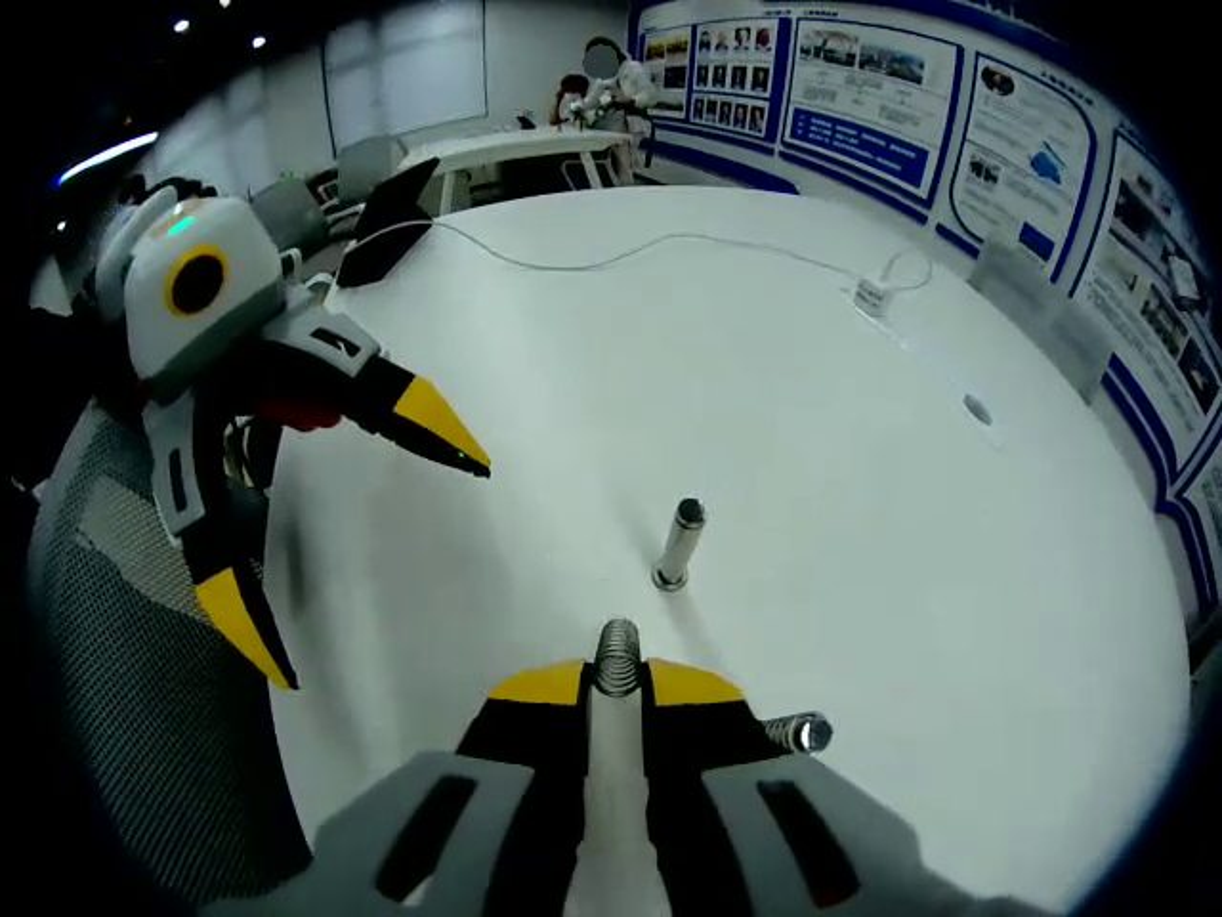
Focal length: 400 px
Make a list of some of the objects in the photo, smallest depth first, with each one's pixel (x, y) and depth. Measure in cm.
- metal cylinder: [690, 518]; 13.7 cm
- white desk: [921, 539]; 19.9 cm
- black laptop: [379, 247]; 37.4 cm
- white desk: [453, 153]; 132.5 cm

